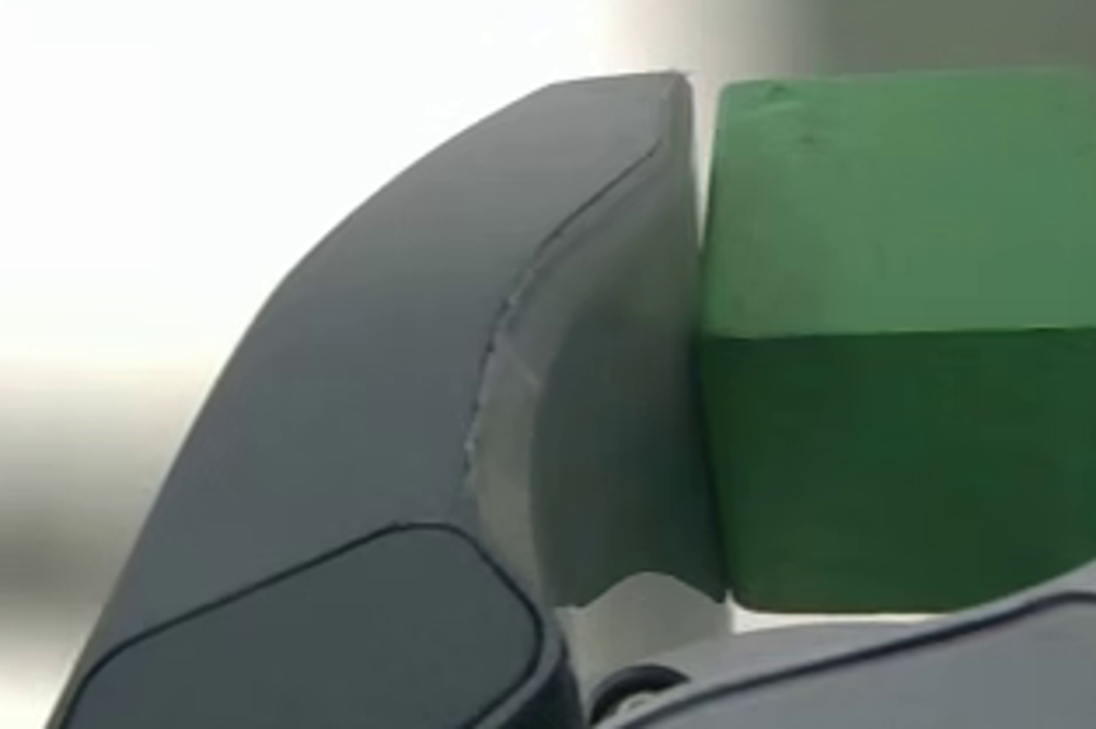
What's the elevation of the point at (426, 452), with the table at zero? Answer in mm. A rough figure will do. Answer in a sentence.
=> Its height is 114 mm.
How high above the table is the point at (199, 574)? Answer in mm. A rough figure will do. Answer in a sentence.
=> Its height is 123 mm.
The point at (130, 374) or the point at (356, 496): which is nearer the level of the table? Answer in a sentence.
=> It's the point at (130, 374).
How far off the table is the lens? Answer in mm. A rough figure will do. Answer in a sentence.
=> The camera is at 164 mm.
